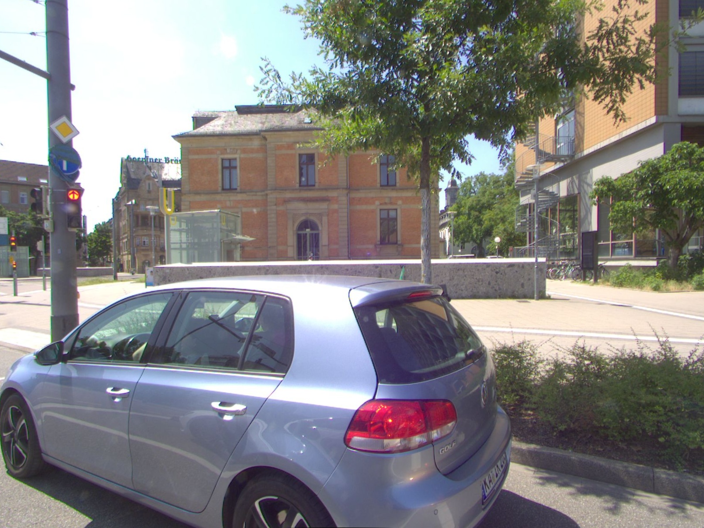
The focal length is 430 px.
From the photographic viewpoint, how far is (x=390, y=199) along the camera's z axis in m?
33.3

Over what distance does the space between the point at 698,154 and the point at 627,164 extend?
4872mm

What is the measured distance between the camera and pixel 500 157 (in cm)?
503

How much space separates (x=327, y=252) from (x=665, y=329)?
25235 mm

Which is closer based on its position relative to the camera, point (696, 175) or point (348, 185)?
point (696, 175)

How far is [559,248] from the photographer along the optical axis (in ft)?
95.0

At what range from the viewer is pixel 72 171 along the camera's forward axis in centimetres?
896

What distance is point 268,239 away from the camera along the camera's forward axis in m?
33.2

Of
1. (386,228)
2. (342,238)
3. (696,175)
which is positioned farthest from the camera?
(386,228)

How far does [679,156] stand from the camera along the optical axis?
18404mm

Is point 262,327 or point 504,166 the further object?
point 504,166

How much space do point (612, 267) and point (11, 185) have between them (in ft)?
294

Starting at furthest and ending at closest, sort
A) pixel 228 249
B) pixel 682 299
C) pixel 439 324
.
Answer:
pixel 228 249
pixel 682 299
pixel 439 324

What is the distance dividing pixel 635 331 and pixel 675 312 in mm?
4919

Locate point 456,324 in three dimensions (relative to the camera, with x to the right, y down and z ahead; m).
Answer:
(0.61, 0.34, 2.56)

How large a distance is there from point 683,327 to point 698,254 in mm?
14186

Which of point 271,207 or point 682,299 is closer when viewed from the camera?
point 682,299

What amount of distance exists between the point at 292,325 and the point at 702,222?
889 inches

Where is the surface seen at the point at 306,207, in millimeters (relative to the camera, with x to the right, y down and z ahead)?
(-3514, -4126, 32521)

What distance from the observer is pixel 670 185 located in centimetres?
1805

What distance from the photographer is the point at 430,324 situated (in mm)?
2742

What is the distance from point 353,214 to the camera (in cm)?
3335

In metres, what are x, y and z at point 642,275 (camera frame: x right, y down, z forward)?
(13.33, 0.51, 20.40)
